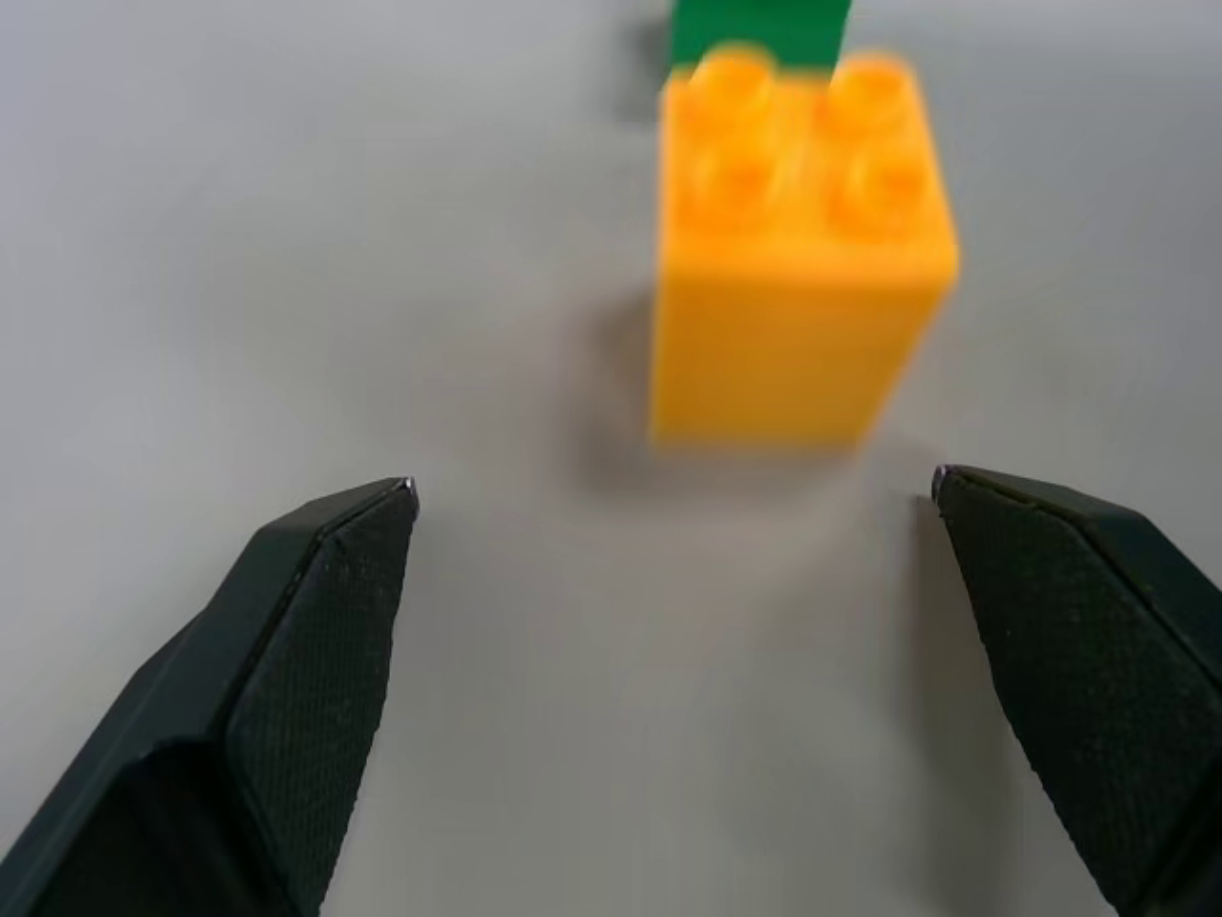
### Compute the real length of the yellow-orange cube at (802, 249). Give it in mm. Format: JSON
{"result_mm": 47}

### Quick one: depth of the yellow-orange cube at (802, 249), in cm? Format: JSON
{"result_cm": 7.9}

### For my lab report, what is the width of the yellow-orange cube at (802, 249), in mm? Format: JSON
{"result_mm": 31}

